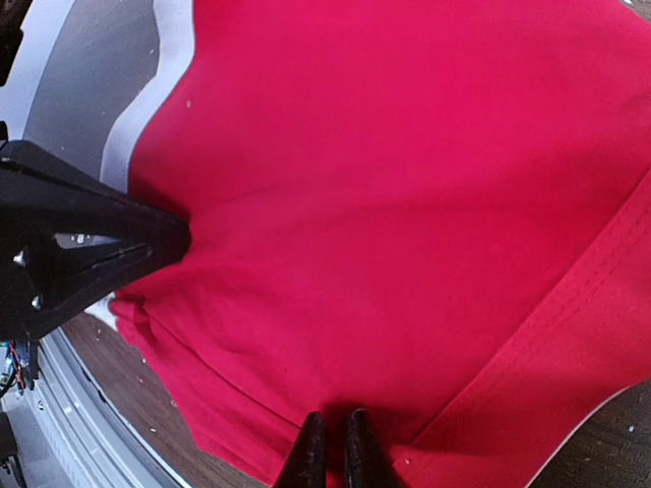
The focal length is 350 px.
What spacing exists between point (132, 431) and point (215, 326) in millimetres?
157

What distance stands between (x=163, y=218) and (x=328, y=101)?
7.0 centimetres

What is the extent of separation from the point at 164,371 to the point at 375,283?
93 millimetres

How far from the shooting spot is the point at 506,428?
0.222 feet

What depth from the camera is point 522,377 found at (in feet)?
0.218

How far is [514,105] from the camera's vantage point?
0.230 feet

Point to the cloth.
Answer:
[328,428]

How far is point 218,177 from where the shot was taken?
0.115 metres

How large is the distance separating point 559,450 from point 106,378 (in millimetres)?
221

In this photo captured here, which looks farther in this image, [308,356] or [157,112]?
[157,112]

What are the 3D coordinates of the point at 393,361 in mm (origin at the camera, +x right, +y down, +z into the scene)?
(16, 30, 83)

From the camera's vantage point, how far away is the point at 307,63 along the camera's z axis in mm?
100

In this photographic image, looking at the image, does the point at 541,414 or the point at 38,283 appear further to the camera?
the point at 38,283

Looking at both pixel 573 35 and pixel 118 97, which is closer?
pixel 573 35

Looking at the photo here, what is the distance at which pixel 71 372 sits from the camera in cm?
20.9

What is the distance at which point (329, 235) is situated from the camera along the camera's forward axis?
93 mm

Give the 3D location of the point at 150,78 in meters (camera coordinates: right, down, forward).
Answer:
(-0.102, -0.092, 0.162)

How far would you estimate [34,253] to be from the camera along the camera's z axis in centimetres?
8.8
